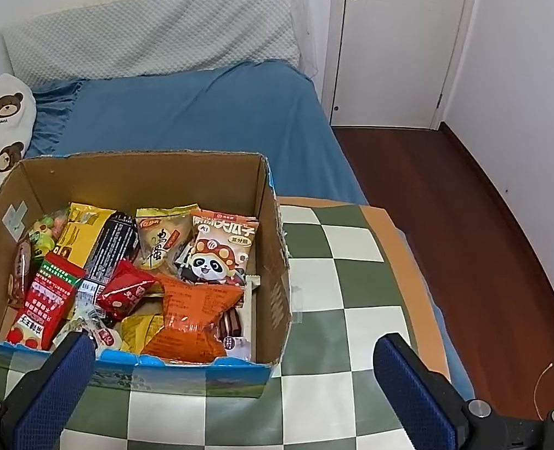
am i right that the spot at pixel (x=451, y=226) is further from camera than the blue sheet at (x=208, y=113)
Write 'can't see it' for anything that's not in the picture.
yes
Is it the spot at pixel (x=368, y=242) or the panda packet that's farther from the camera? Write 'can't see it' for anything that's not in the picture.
spot at pixel (x=368, y=242)
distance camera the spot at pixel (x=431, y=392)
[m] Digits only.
0.079
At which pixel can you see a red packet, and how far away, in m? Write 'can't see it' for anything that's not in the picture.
(x=46, y=300), 0.328 metres
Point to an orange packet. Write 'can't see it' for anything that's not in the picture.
(x=194, y=316)
